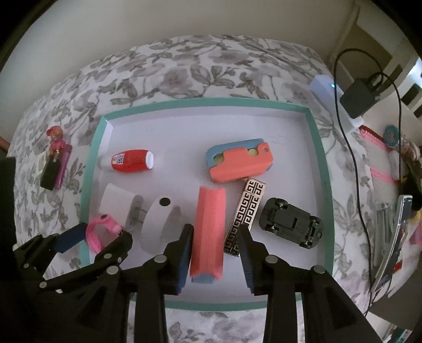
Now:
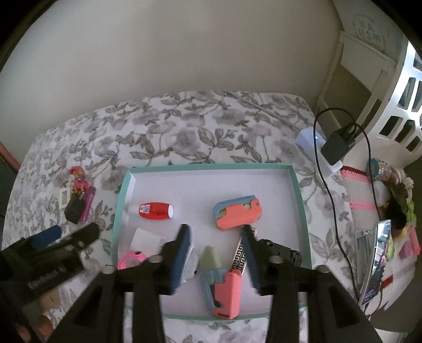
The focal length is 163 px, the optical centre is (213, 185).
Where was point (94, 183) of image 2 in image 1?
[71, 141]
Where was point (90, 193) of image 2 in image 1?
[65, 152]
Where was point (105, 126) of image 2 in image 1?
[88, 81]
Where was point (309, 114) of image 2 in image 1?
[322, 65]
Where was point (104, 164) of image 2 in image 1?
[82, 118]
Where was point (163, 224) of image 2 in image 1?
[140, 177]
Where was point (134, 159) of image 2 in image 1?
[114, 106]
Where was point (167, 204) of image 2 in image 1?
[145, 151]
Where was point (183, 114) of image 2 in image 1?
[174, 56]
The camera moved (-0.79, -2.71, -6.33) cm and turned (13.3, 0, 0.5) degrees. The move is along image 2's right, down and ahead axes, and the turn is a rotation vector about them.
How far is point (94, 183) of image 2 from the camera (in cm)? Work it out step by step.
In image 1: (71, 141)
Lens distortion: too large to triangulate
Depth by eye ≈ 28.5 cm
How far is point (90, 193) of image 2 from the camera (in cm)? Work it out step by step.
In image 1: (65, 152)
Lens distortion: too large to triangulate
Depth by eye ≈ 26.4 cm
